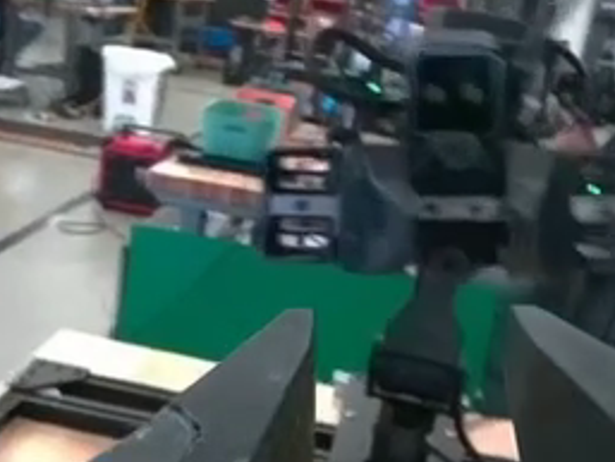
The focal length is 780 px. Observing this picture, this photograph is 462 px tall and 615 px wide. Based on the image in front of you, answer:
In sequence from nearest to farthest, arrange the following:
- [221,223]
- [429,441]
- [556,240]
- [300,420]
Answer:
[300,420], [556,240], [429,441], [221,223]

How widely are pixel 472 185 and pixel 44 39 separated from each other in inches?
224.67

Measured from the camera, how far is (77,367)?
0.831m

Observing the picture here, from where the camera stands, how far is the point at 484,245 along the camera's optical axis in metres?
0.366

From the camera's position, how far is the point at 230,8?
5323mm

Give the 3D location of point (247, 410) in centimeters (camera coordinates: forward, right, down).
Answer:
(7.4, -0.6, 1.7)

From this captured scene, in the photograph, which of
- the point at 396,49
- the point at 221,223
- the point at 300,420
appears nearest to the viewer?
the point at 300,420

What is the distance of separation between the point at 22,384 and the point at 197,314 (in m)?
1.039

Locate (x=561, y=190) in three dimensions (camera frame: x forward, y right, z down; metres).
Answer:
(0.362, 0.121, -0.019)

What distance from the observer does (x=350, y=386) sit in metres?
0.877

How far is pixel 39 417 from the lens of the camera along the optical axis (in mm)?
755

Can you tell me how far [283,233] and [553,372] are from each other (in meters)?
0.314

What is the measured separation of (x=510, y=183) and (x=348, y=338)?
53.75 inches

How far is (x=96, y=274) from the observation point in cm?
340.5

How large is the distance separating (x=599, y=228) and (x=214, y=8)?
5.273 m

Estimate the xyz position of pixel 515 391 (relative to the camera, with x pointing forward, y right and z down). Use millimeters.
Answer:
(100, 27, 21)

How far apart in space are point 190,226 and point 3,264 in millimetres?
1853

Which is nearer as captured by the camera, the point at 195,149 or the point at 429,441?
the point at 429,441

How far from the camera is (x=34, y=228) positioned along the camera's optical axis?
3.855 metres

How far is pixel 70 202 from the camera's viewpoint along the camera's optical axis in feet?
14.106

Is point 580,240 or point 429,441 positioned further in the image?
point 429,441

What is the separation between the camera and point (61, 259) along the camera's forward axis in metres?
3.490
